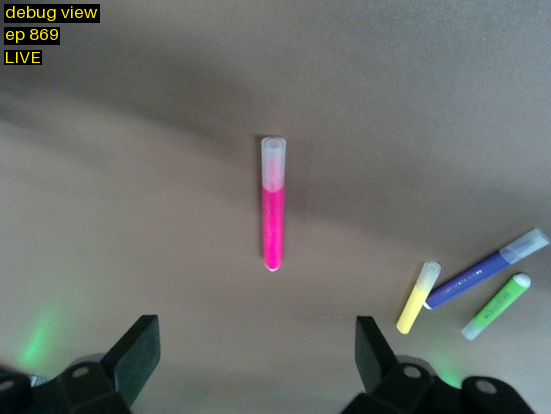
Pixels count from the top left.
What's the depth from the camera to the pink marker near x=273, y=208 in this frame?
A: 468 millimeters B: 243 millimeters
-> B
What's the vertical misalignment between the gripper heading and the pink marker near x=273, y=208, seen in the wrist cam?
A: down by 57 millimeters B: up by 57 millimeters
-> B
